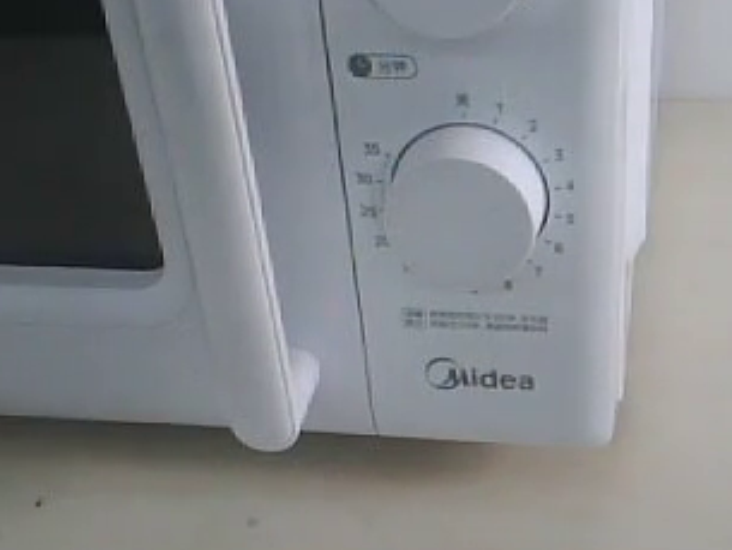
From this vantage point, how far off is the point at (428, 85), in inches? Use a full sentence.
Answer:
From the lens, the point at (428, 85) is about 12.6 in away.
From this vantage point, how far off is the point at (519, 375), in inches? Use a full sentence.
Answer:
From the lens, the point at (519, 375) is about 14.5 in away.
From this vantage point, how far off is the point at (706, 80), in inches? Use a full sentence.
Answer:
From the lens, the point at (706, 80) is about 25.3 in away.
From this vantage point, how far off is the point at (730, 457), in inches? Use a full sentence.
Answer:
From the lens, the point at (730, 457) is about 15.7 in away.
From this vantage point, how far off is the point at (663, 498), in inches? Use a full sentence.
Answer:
From the lens, the point at (663, 498) is about 15.1 in away.
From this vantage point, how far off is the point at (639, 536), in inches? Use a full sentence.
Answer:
From the lens, the point at (639, 536) is about 14.6 in away.
